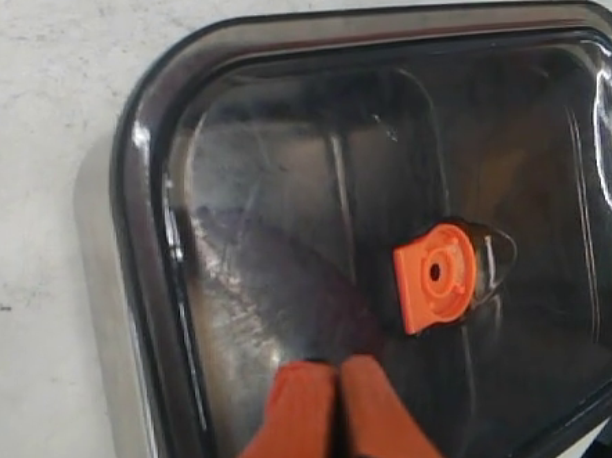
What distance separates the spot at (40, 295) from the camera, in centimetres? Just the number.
20.4
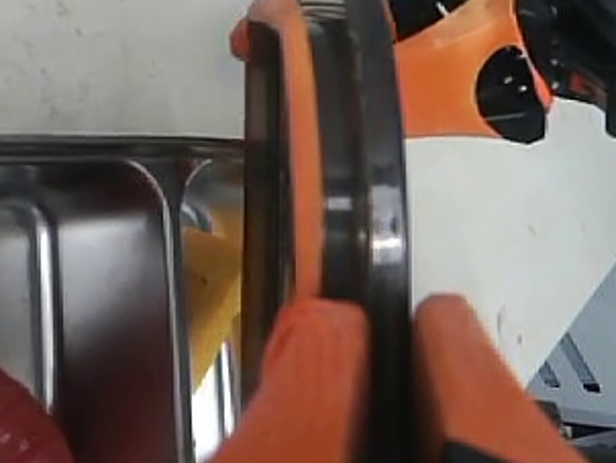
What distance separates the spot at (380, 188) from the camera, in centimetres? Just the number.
11.3
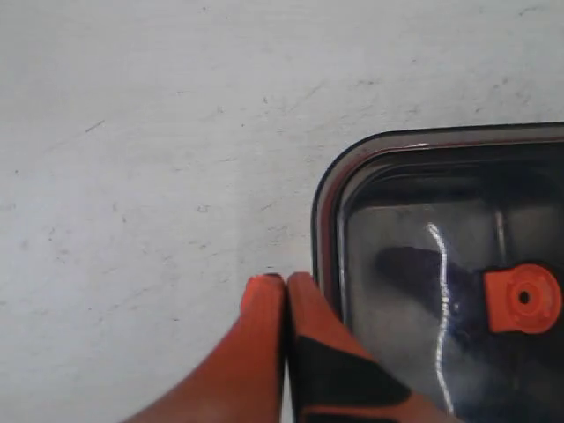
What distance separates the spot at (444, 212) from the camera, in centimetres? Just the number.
26.7
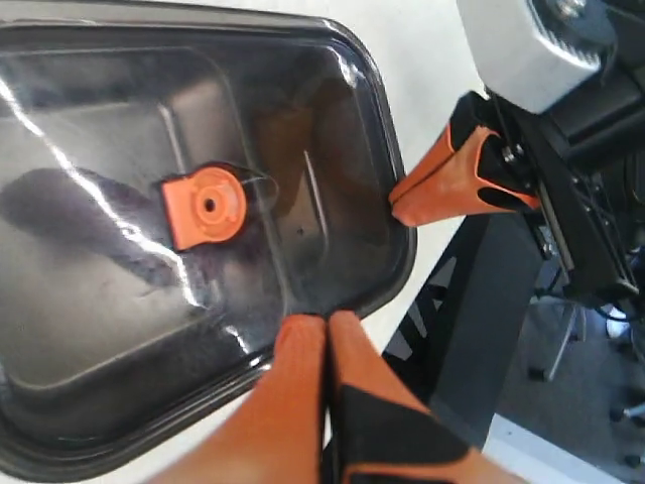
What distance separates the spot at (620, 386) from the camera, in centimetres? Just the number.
269.3
